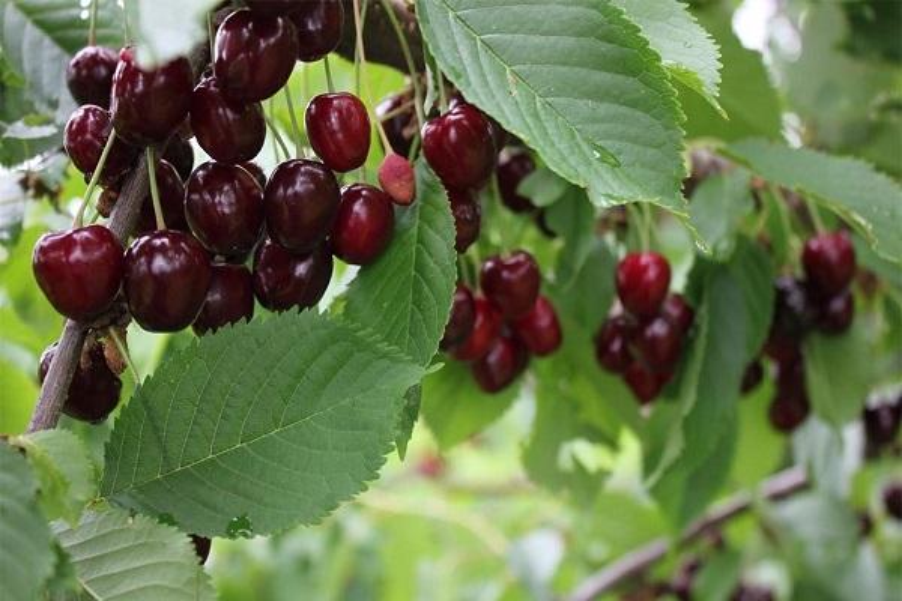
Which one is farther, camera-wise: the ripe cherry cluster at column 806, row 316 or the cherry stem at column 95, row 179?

ripe cherry cluster

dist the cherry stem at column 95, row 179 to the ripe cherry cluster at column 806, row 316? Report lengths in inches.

13.2

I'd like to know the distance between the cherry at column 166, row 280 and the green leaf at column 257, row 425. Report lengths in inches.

1.7

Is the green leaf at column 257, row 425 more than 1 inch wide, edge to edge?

yes

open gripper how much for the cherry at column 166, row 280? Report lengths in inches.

1.0

